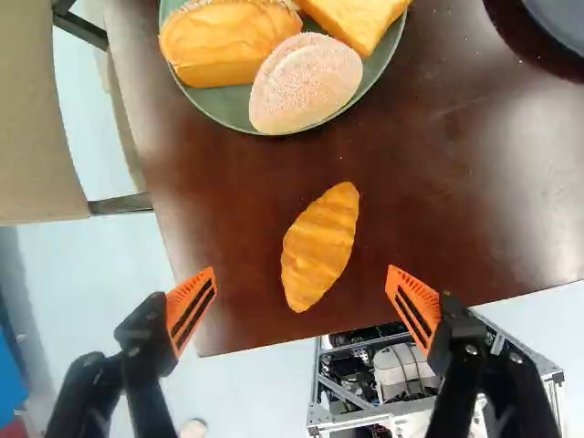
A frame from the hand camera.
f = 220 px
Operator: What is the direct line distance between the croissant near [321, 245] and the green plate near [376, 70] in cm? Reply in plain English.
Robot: Looks like 17.8 centimetres.
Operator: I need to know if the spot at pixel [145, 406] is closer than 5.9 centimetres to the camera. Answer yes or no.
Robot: no
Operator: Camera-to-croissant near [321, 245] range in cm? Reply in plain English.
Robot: Roughly 20.3 centimetres from the viewpoint.
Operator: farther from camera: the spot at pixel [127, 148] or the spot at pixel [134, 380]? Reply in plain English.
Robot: Looks like the spot at pixel [127, 148].
